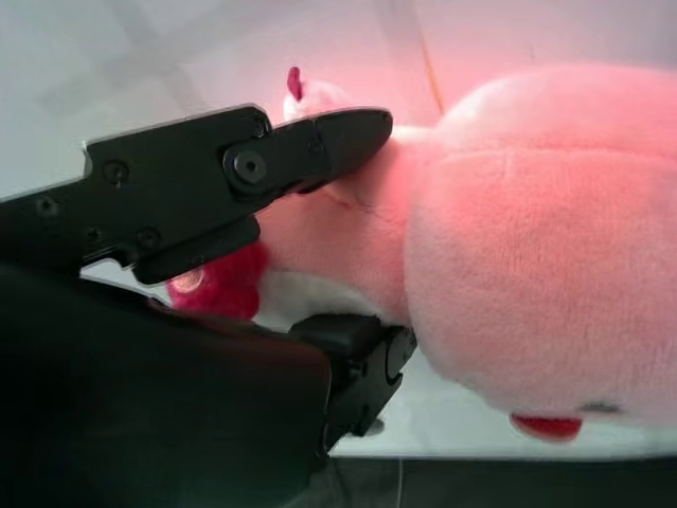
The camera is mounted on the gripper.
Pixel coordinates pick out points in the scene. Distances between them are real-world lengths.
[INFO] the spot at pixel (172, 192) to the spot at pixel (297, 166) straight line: 2.7 cm
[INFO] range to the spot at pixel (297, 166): 9.2 cm
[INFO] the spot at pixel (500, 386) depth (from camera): 10.2 cm
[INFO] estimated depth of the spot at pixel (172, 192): 7.7 cm
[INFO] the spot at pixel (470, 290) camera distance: 9.7 cm
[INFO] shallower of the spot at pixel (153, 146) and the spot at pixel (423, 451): the spot at pixel (153, 146)
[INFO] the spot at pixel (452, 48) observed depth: 14.8 cm
